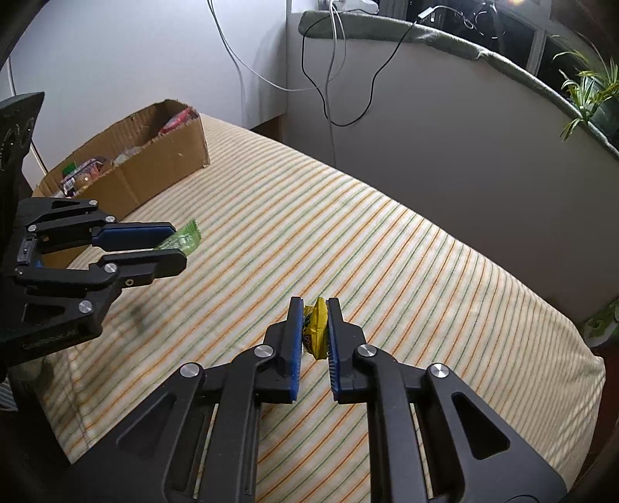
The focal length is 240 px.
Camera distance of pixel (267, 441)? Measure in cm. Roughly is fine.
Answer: 11
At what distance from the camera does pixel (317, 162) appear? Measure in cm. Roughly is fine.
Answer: 26
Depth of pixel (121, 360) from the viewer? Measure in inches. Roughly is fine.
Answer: 5
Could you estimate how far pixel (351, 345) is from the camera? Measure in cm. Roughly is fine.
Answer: 8
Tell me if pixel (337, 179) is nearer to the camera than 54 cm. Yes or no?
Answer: yes
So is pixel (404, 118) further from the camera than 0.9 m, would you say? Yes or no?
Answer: no
